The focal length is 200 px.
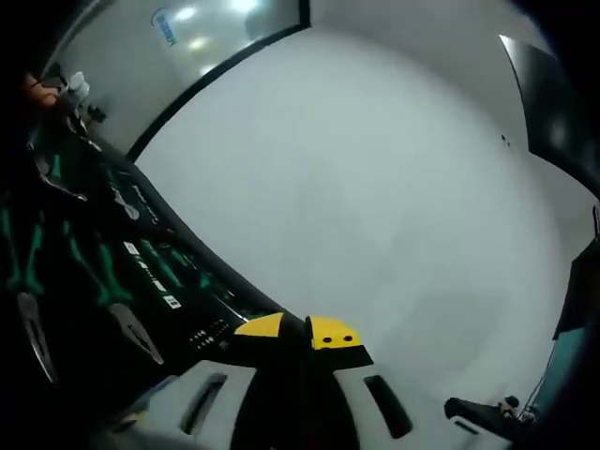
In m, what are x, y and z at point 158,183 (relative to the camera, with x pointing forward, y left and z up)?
(0.685, 0.596, 0.176)

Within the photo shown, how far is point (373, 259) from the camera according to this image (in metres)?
0.579

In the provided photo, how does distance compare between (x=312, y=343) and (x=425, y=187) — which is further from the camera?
(x=425, y=187)

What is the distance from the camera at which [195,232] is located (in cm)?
62.8

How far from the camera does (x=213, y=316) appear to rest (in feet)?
0.628

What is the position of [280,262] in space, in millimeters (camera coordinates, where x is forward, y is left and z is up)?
(594, 53, -117)

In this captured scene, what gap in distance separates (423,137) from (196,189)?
94.8 centimetres

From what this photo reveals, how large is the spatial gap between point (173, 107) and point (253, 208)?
765mm

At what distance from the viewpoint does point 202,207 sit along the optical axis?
647 millimetres

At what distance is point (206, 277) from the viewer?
0.282m

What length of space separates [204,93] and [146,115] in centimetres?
33.1

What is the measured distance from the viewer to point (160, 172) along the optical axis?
696mm

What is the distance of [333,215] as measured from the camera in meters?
0.617

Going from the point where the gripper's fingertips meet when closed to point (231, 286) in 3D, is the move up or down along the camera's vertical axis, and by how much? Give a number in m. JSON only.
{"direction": "down", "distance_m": 0.058}

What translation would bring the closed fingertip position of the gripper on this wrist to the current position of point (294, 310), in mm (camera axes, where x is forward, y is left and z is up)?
(433, 21, -206)

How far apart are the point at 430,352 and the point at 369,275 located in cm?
41.1

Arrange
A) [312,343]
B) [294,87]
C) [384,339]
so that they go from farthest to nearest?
1. [294,87]
2. [384,339]
3. [312,343]

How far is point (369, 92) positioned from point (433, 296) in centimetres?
89.7

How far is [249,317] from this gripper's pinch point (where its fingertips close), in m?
0.179

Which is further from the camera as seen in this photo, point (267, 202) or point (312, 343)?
point (267, 202)

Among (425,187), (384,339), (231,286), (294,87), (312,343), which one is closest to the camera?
(312,343)

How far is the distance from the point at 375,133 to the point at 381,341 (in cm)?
75.2

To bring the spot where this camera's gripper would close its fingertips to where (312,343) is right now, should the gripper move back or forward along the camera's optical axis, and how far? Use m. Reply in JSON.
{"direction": "back", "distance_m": 0.052}

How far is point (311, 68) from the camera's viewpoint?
78.6 cm

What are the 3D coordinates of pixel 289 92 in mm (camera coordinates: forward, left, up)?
(747, 40, 592)

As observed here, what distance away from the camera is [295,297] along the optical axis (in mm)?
570

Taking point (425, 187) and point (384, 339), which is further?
point (425, 187)
